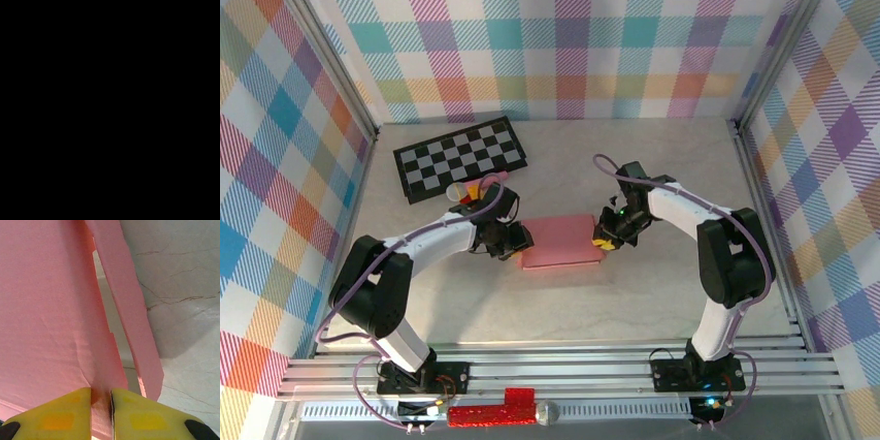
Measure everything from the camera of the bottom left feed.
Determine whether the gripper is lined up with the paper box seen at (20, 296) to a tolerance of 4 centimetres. no
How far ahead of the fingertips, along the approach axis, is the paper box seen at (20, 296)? Roughly 33 millimetres.
